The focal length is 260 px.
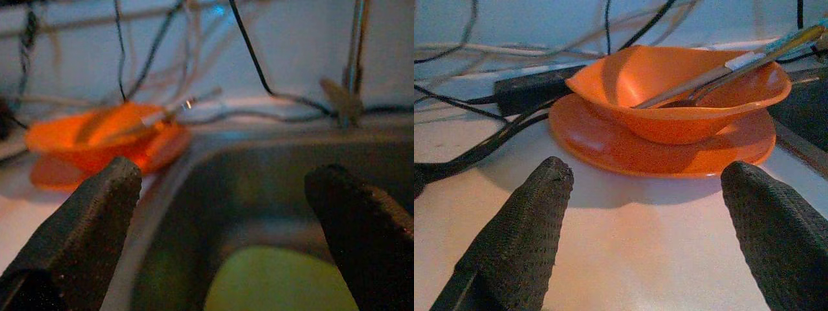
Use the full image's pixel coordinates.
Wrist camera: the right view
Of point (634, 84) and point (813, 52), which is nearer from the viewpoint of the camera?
point (634, 84)

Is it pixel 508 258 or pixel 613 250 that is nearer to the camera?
pixel 508 258

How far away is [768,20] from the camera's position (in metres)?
0.41

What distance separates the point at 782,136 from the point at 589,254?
0.22m

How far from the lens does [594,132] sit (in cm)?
25.8

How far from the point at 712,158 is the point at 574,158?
0.400 feet

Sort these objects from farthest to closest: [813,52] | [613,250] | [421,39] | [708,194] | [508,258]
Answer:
1. [813,52]
2. [421,39]
3. [708,194]
4. [613,250]
5. [508,258]

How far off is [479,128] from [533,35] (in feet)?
0.47

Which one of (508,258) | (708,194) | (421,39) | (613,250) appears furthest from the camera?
(421,39)

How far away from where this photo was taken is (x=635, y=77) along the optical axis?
1.000ft

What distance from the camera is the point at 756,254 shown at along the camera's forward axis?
7.7cm

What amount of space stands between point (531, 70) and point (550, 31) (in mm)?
59

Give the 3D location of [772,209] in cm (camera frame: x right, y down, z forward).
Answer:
(4.1, 1.4, 7.1)

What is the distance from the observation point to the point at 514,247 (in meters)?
0.06

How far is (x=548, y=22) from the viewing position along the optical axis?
34.1cm

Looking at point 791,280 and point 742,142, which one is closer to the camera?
point 791,280

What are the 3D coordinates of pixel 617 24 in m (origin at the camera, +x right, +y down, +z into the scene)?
(-0.008, -0.182, 0.358)

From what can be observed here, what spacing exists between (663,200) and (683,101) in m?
0.11

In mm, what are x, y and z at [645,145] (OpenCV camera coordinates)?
(20, -10, 239)

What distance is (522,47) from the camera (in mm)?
350

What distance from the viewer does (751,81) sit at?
0.25m

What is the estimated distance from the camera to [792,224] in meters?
0.06
